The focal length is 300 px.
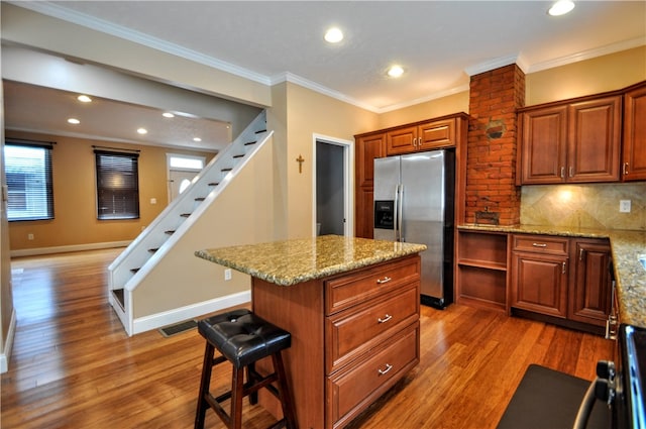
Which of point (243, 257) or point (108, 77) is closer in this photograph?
point (243, 257)

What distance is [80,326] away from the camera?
9.98ft

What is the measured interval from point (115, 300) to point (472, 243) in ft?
13.5

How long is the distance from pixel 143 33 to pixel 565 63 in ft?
14.0

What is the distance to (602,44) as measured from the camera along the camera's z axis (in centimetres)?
303

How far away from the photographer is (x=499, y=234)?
10.9 feet

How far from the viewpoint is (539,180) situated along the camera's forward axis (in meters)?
3.26

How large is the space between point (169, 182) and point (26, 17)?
6294 millimetres

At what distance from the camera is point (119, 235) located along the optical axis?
7641mm

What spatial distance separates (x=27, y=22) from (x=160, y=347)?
275 cm

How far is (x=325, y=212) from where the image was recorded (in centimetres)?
559

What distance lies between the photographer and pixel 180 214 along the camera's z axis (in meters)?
4.27

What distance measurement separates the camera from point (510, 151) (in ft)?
10.9

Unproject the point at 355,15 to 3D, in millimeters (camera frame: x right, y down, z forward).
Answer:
(271, -1642, 2512)

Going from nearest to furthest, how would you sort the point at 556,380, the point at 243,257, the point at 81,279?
the point at 556,380 < the point at 243,257 < the point at 81,279

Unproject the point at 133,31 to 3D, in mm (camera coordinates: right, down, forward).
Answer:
(-1679, -1620, 2697)

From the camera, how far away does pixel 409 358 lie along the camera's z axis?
204cm

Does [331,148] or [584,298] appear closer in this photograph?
[584,298]

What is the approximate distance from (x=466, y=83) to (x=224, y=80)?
10.1 feet

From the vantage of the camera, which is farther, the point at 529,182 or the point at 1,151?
the point at 529,182

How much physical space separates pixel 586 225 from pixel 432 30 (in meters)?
2.57

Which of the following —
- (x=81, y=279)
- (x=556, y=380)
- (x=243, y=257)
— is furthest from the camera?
(x=81, y=279)

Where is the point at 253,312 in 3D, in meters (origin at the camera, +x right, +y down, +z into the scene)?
(-0.42, 0.60, 1.86)
